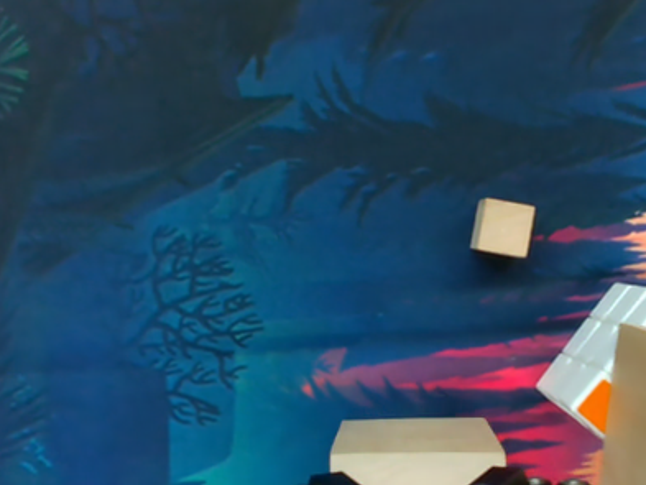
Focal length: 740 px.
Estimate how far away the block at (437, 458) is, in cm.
24.4
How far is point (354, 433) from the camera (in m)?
0.280
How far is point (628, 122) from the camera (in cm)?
30.7
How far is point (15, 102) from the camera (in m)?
0.289
